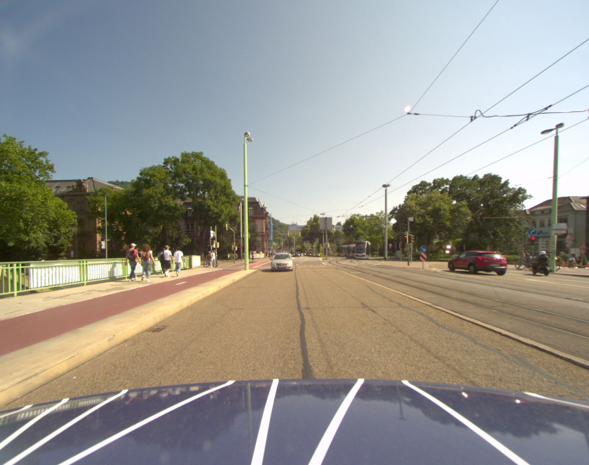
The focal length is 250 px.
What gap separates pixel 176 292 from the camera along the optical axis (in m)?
8.96

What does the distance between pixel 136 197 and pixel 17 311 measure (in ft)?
141

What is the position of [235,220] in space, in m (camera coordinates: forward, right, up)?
(51.12, -12.29, 2.36)

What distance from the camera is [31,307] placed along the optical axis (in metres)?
6.14

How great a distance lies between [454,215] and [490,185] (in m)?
26.9

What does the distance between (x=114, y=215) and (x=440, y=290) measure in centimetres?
4862

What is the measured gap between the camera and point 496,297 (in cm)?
849

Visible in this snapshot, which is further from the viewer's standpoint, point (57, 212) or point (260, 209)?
point (260, 209)

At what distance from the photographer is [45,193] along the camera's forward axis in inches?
1166

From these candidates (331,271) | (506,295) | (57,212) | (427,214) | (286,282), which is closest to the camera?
(506,295)

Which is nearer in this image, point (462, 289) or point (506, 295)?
point (506, 295)

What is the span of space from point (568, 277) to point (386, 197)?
29158 millimetres

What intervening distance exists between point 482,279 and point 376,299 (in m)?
9.01

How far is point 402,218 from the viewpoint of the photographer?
5154 centimetres

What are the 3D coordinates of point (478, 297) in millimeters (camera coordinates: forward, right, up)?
(8398, 5860, -2120)

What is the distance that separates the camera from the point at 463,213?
47.2 metres

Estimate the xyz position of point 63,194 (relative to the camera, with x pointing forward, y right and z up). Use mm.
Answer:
(54858, -53373, 8765)

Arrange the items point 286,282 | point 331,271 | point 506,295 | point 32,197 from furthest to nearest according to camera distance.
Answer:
point 32,197, point 331,271, point 286,282, point 506,295

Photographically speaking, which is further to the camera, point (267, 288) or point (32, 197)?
point (32, 197)

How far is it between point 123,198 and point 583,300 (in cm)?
5266

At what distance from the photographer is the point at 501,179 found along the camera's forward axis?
2687 inches

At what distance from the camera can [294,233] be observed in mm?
61973

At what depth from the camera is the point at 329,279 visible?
13.8 m
